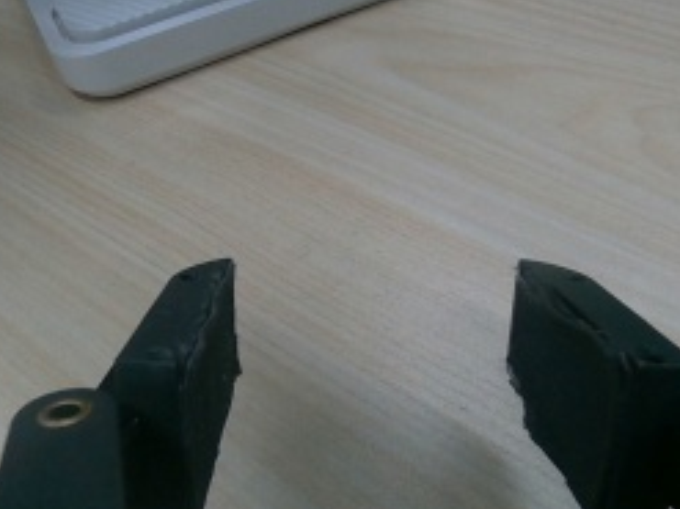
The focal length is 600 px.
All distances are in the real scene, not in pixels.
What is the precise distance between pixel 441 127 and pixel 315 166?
0.039 metres

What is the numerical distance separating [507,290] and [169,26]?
135mm

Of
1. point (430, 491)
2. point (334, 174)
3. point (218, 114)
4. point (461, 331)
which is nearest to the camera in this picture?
point (430, 491)

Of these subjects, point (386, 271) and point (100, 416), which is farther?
point (386, 271)

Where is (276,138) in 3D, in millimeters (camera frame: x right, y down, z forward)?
(-19, -34, 177)

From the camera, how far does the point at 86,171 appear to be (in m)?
0.172

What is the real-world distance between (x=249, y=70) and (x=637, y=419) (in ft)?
0.549

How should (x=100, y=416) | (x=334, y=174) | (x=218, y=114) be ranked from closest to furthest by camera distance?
(x=100, y=416) → (x=334, y=174) → (x=218, y=114)

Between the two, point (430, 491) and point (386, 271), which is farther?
point (386, 271)

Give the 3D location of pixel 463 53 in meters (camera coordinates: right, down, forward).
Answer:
(0.040, -0.066, 0.198)

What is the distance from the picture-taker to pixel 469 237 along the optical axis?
149 millimetres

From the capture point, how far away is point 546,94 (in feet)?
0.597

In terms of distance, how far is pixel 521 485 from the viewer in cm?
11.1

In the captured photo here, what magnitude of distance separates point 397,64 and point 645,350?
148 mm

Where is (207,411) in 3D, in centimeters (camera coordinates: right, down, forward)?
(-1.7, 2.0, 7.7)

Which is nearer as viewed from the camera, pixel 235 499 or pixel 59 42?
pixel 235 499

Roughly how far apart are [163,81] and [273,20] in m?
0.043

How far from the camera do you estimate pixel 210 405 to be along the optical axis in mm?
79

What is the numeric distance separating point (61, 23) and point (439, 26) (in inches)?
5.07

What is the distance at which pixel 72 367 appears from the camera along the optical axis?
13.1 cm

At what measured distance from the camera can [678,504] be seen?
0.068 meters

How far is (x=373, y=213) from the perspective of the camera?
15.6 centimetres

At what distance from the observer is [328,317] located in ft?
0.447
